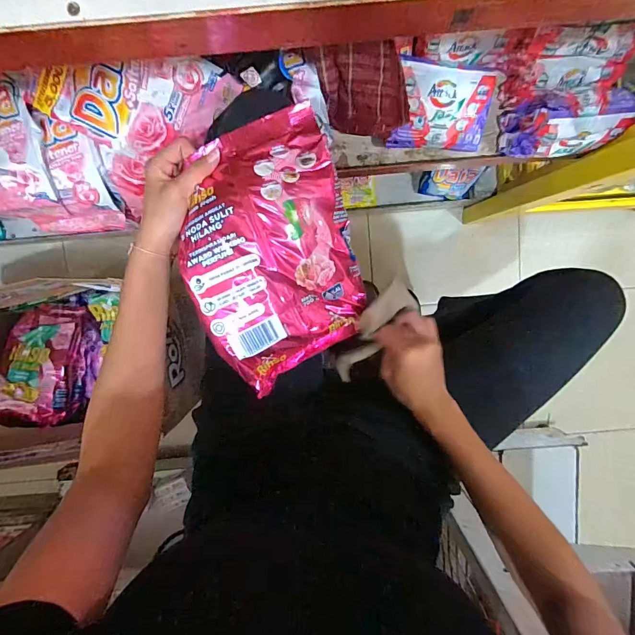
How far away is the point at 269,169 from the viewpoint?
364 millimetres

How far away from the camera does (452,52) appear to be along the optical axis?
50.9 cm

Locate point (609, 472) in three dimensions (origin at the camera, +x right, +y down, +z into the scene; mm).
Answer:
(948, 502, 1226)

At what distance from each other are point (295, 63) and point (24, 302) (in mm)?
745

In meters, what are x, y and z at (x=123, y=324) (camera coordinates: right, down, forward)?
(-0.188, 0.007, 0.366)

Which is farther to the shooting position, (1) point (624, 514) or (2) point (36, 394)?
(1) point (624, 514)

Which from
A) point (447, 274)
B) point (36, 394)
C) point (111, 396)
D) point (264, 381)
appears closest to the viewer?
point (111, 396)

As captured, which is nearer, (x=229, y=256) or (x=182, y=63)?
(x=229, y=256)

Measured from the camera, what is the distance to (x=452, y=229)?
1.018 meters

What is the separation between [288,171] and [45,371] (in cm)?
78.1

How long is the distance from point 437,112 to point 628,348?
122.3cm

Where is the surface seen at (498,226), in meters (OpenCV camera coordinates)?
(0.500, -0.253, 1.048)

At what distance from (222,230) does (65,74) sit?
315 mm

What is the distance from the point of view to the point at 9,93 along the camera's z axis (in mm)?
488

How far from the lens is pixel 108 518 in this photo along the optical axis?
0.290 meters

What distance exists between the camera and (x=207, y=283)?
1.219 feet

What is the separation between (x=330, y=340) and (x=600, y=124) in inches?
17.95

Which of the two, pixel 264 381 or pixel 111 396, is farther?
pixel 264 381

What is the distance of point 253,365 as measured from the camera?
0.404 meters

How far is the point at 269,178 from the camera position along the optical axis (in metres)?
0.363

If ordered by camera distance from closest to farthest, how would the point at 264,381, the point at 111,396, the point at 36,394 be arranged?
1. the point at 111,396
2. the point at 264,381
3. the point at 36,394

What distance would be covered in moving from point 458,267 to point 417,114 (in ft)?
2.114

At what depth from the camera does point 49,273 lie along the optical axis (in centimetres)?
105.5
